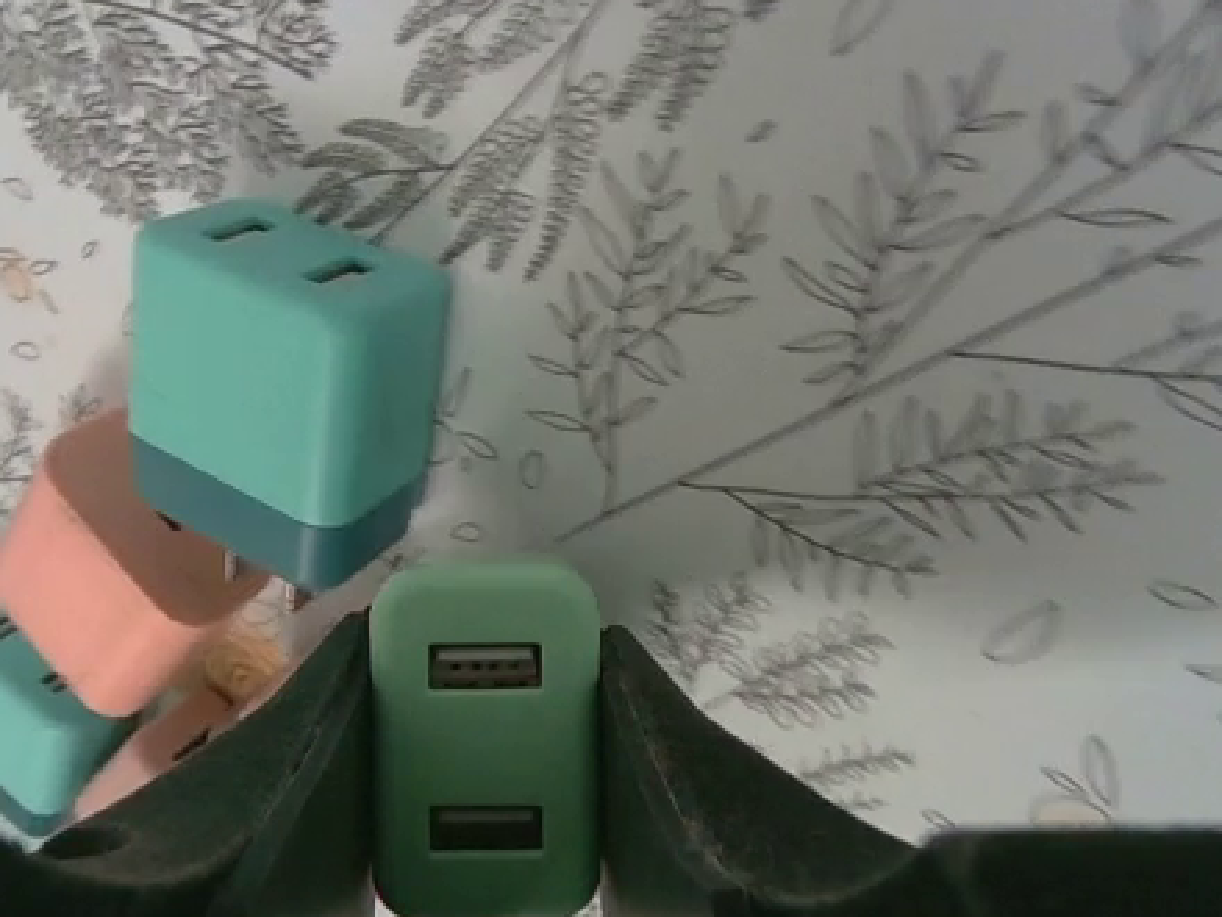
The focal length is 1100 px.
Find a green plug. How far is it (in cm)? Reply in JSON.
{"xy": [484, 646], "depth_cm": 12.2}
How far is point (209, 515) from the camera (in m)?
0.162
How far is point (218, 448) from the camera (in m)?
0.155
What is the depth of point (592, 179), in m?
0.139
